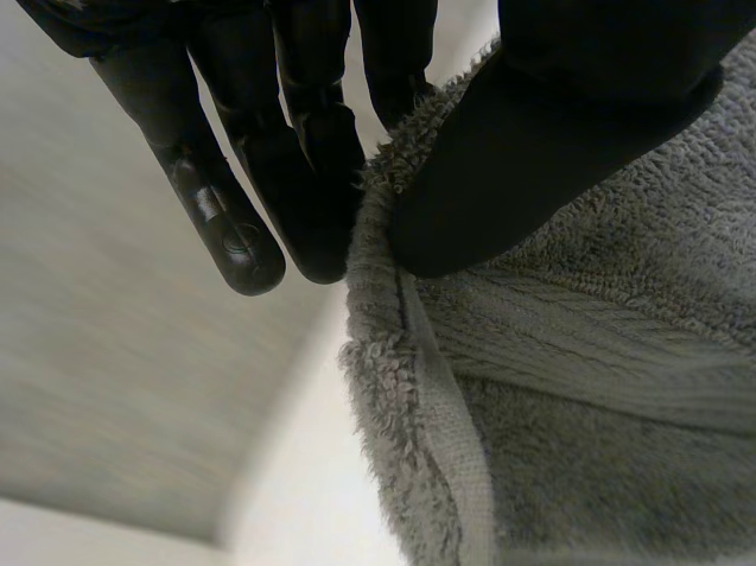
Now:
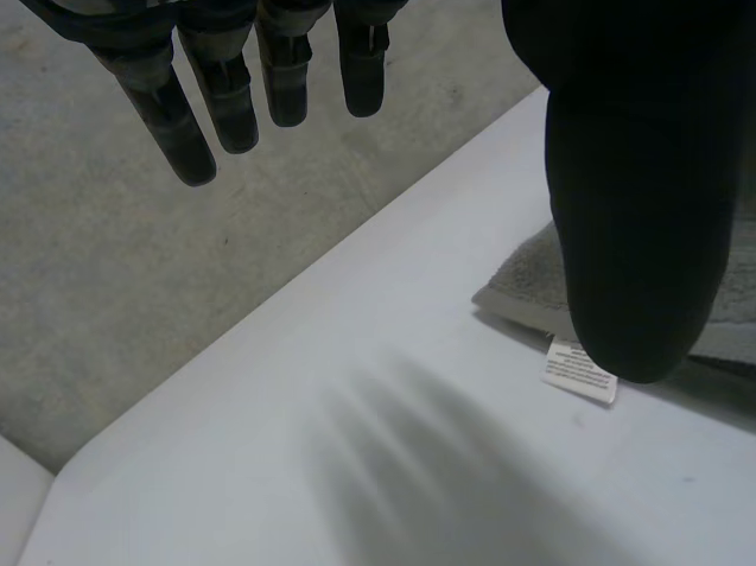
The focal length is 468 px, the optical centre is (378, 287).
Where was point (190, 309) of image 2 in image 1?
[269, 350]
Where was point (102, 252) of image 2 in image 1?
[168, 334]
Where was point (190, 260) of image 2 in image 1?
[249, 306]
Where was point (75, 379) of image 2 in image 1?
[197, 457]
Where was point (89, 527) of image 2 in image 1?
out of view
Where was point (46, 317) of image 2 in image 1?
[147, 414]
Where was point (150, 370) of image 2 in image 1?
[258, 421]
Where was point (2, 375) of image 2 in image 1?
[135, 481]
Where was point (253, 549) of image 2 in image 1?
out of view
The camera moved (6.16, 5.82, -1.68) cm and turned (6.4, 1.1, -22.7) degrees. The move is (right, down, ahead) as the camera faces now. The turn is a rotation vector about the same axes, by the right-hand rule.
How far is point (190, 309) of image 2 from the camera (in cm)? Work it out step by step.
In image 1: (269, 350)
Lens distortion: small
Corrected for the turn = (269, 350) rotated by (-6.4, -1.1, 22.7) degrees = (231, 353)
Shift in y = 353 − 309 = 44 px
Pixels from centre = 353 − 287 = 66 px
Depth = (focal length × move down − pixels from centre × move ahead) ÷ shift = (468 × 5.82 − 66 × (-1.68)) ÷ 44 = (2723.76 − (-110.88)) ÷ 44 = 2834.64 ÷ 44 = 64.4 cm
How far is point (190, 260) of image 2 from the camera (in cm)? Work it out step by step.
In image 1: (249, 306)
Lens distortion: small
Corrected for the turn = (249, 306) rotated by (-6.4, -1.1, 22.7) degrees = (231, 304)
Shift in y = 304 − 260 = 44 px
Pixels from centre = 304 − 287 = 17 px
Depth = (focal length × move down − pixels from centre × move ahead) ÷ shift = (468 × 5.82 − 17 × (-1.68)) ÷ 44 = (2723.76 − (-28.56)) ÷ 44 = 2752.32 ÷ 44 = 62.6 cm
